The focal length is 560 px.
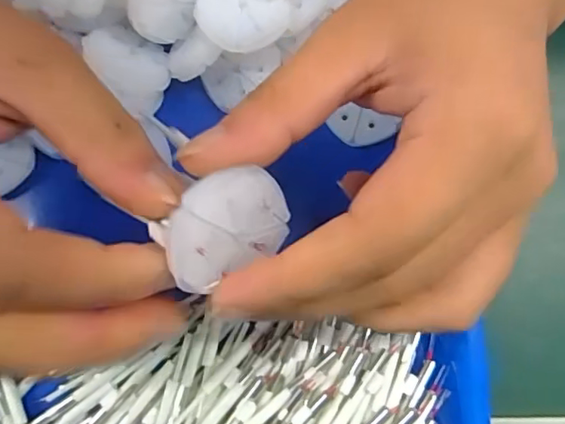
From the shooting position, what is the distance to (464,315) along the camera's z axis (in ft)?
0.544

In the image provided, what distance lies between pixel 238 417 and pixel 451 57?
0.509 feet

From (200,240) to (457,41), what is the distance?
8.6 centimetres

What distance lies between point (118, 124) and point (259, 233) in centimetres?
5.0

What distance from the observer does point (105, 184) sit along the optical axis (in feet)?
0.511

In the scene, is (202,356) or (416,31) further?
(202,356)

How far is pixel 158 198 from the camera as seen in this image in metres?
0.157

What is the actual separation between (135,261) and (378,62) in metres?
0.087

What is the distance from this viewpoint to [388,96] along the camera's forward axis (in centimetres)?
15.6

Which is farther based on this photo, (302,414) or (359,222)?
(302,414)

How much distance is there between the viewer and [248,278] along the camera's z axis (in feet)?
0.487

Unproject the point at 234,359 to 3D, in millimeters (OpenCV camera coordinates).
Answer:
(-19, 60, 234)

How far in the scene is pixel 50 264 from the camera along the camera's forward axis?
0.466 feet

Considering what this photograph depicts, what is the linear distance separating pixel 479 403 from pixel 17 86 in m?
0.194

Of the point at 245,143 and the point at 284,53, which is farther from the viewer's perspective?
the point at 284,53

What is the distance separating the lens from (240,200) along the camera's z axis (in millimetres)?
154

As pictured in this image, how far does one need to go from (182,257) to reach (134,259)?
0.014 metres

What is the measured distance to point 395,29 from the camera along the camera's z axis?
152 mm

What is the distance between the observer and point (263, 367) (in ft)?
0.743

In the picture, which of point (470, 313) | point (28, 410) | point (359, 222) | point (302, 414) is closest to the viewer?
point (359, 222)

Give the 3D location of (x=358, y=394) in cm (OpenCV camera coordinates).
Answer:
(3.0, 7.1, 22.1)

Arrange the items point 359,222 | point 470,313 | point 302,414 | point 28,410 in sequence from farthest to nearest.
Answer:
1. point 28,410
2. point 302,414
3. point 470,313
4. point 359,222

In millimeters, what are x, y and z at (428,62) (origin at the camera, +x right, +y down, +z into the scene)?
(38, -40, 145)
